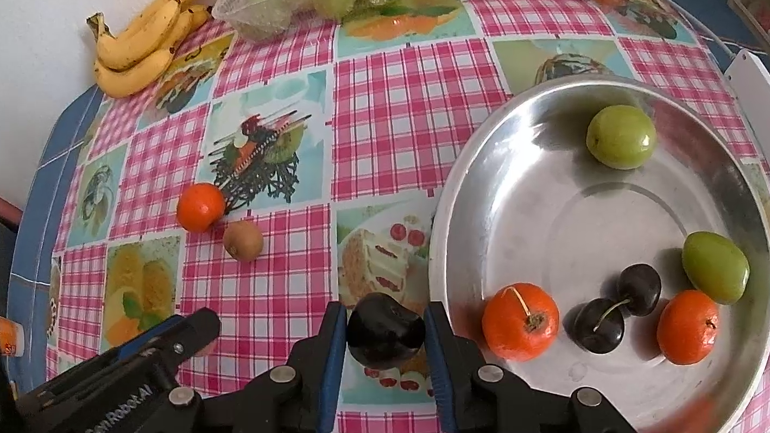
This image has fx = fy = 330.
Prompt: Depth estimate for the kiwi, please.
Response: Estimated at 186 mm.

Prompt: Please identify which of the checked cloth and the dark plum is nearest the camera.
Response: The dark plum.

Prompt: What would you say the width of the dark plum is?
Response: Roughly 27 mm.

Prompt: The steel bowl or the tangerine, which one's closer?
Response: That's the steel bowl.

